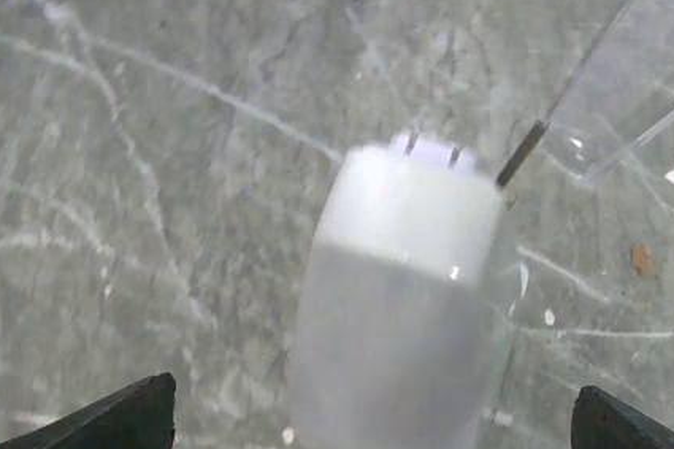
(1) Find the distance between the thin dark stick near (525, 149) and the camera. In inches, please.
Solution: 14.6 inches
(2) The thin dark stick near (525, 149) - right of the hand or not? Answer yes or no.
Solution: Yes
